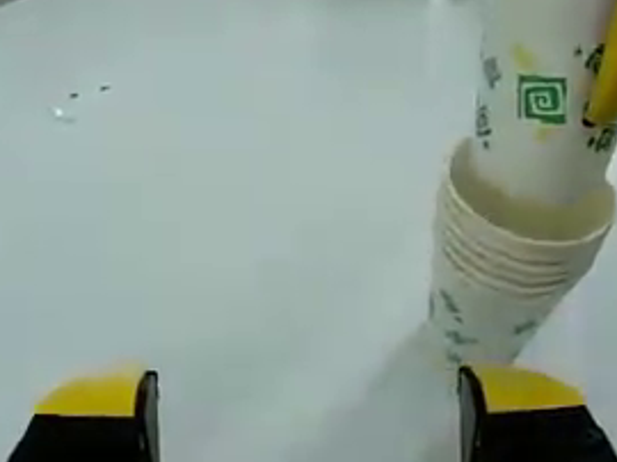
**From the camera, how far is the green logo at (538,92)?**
The depth at the green logo at (538,92) is 13.3 centimeters.

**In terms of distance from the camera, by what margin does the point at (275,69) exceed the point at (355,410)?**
The depth of the point at (275,69) exceeds that of the point at (355,410) by 26.2 centimeters.

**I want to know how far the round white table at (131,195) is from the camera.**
The range from the camera to the round white table at (131,195) is 34.0 centimeters.

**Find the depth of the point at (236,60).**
In this image, the depth of the point at (236,60) is roughly 50.7 centimeters.

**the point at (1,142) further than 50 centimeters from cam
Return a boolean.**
false

